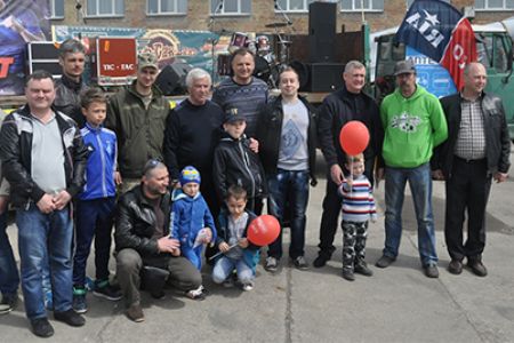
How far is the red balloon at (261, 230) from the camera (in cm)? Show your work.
Edge pixels: (247, 230), (280, 230)
Physical size: about 25.5 cm
Apparent size = 280 - 247 = 33 px
Focal length: about 560 px
Depth = focal length * physical size / apparent size = 560 * 25.5 / 33 = 432.7 cm
